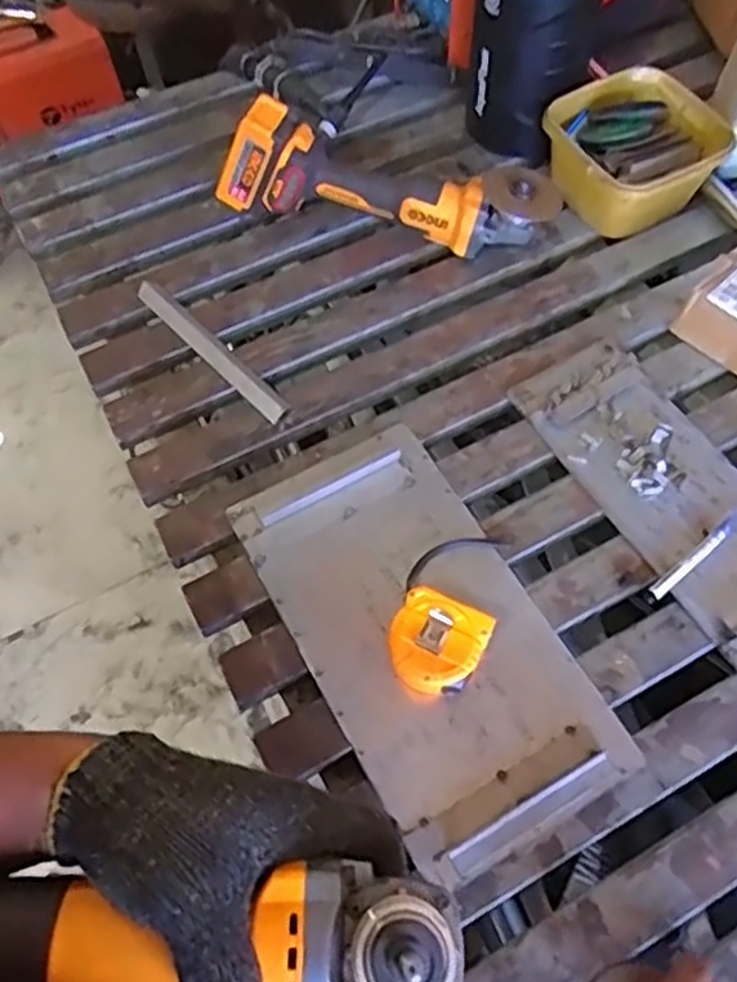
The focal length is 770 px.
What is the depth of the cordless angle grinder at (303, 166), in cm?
88.0
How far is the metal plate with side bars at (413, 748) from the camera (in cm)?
68.1
